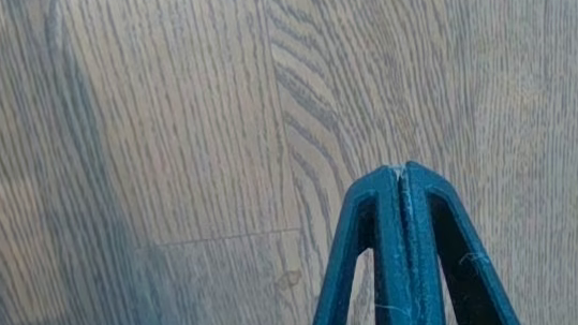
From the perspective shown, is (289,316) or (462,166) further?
(289,316)

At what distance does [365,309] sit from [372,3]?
221 millimetres

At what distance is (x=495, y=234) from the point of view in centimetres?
48.0

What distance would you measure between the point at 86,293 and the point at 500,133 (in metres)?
0.33

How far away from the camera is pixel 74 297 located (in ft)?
1.74

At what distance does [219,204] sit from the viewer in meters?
0.49

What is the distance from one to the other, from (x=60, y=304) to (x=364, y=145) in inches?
10.32

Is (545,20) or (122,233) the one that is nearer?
(545,20)

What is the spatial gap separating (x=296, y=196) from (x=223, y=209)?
0.174ft

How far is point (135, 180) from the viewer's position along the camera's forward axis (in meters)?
0.49

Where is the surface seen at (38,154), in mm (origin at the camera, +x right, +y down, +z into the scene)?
(-173, -4, 494)

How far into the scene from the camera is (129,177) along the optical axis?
49.4 cm

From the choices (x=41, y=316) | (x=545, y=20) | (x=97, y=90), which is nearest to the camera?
(x=545, y=20)

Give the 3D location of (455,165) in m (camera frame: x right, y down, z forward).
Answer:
(0.113, 0.003, 0.466)

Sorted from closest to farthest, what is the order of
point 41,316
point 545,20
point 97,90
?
point 545,20
point 97,90
point 41,316

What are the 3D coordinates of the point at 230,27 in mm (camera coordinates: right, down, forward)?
(-37, -84, 452)

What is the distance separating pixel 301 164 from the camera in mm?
478

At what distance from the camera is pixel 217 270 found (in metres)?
0.51

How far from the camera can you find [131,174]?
492 millimetres

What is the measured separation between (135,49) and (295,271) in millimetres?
189

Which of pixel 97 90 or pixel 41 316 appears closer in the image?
pixel 97 90

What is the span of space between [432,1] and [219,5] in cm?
13.4

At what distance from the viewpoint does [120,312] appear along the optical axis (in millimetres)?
532
